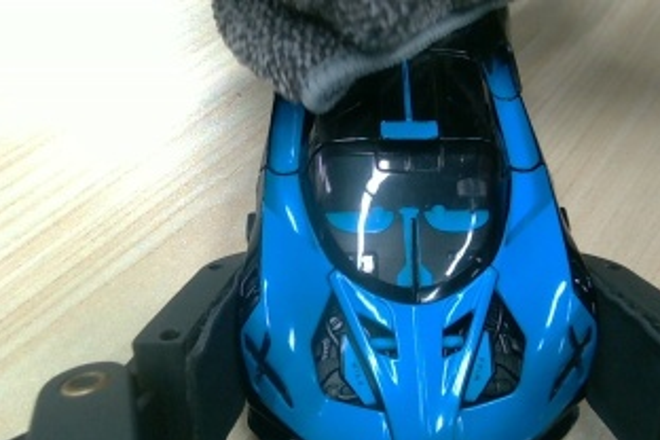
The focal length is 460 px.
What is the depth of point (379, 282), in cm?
7.8
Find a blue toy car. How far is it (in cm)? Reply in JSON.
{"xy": [417, 333], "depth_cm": 7.8}
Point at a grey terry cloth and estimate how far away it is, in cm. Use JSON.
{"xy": [309, 43], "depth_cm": 8.4}
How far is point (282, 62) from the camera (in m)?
0.085
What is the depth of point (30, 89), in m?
0.149
